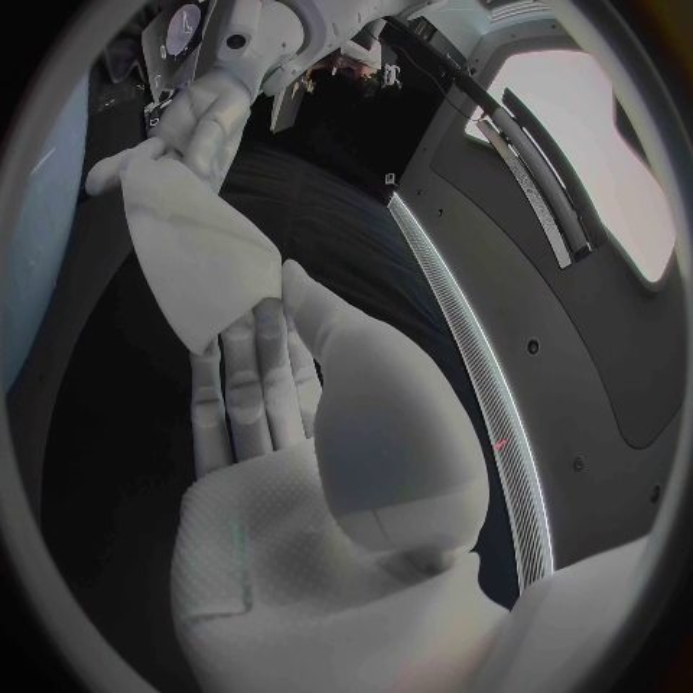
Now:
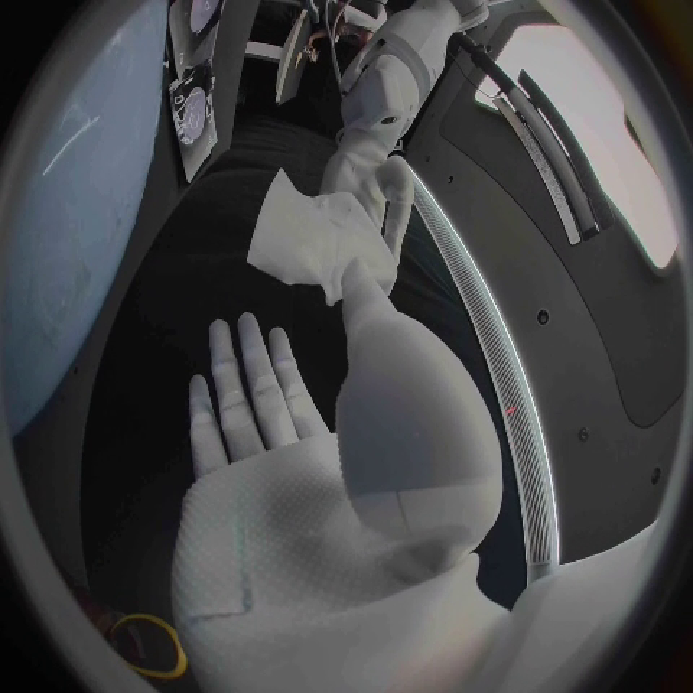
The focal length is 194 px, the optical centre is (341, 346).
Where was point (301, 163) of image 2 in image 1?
[294, 192]
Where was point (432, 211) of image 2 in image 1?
[422, 244]
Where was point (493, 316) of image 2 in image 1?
[482, 348]
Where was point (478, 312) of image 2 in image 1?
[467, 344]
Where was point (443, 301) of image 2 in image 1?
[432, 333]
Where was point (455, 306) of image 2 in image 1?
[444, 339]
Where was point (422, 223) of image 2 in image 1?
[412, 255]
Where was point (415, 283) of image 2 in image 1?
[405, 317]
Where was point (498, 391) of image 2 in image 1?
[488, 423]
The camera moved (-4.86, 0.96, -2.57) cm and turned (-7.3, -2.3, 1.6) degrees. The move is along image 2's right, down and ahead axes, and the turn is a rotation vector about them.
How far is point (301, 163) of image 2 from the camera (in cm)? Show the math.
Same point in image 1: (294, 192)
Lens distortion: too large to triangulate
Depth: about 126.0 cm
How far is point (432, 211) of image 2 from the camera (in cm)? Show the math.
Same point in image 1: (422, 244)
Lens distortion: too large to triangulate
Depth: about 181.1 cm
